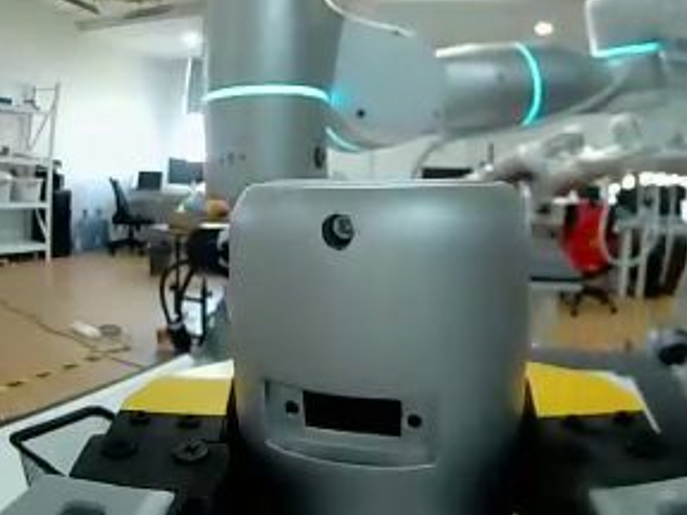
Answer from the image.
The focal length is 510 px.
[INFO] direct distance the surface at (638, 330)–the surface at (242, 361): 370.4 centimetres
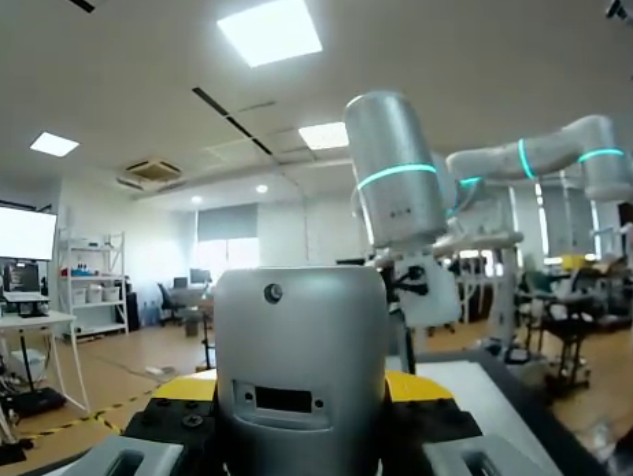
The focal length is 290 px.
[INFO] direct distance the surface at (74, 216)–the surface at (337, 177): 450.5 centimetres
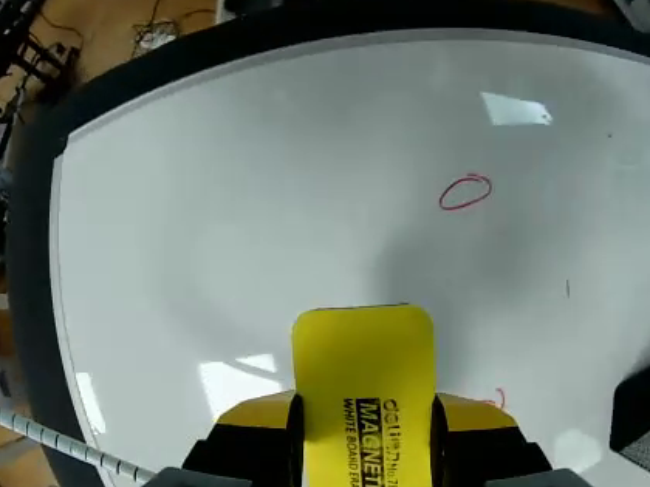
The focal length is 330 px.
[INFO] direct distance the surface at (410, 223)–the surface at (331, 416): 14.9 centimetres
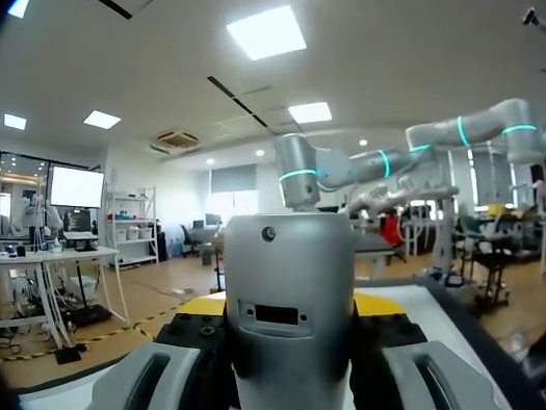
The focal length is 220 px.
[INFO] direct distance the surface at (134, 77)–the surface at (130, 213): 331.9 centimetres
